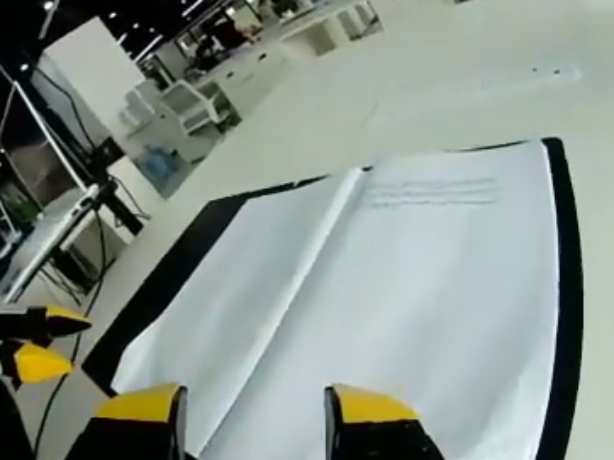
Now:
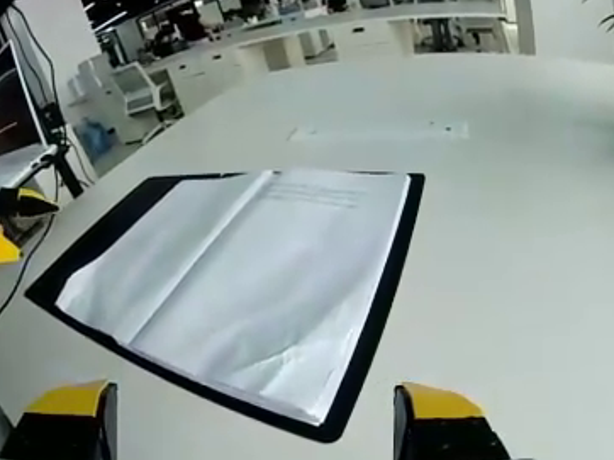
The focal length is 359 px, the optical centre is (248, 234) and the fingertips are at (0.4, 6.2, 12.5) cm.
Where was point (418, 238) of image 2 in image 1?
[586, 228]
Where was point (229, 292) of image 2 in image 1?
[346, 352]
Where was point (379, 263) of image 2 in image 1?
[551, 275]
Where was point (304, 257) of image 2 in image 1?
[445, 285]
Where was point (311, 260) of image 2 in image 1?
[457, 289]
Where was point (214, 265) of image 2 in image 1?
[315, 312]
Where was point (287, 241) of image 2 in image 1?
[413, 266]
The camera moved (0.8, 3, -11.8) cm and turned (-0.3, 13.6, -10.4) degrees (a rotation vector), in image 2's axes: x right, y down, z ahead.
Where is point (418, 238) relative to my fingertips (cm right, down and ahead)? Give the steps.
In image 1: (586, 228)
Lens distortion: too large to triangulate
Estimated depth: about 30.9 cm
Right of the camera: about 15.9 cm
Down from the camera: about 0.3 cm
Offset = (right, down, depth) - fingertips = (15.9, 0.3, 30.9) - (0.4, 6.2, 12.5) = (15.5, -5.9, 18.4) cm
Between the fingers? no
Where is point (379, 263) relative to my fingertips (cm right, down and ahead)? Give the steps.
In image 1: (551, 275)
Lens distortion: too large to triangulate
Estimated depth: about 29.3 cm
Right of the camera: about 11.3 cm
Down from the camera: about 2.5 cm
Offset = (right, down, depth) - fingertips = (11.3, 2.5, 29.3) - (0.4, 6.2, 12.5) = (10.9, -3.7, 16.8) cm
Between the fingers? no
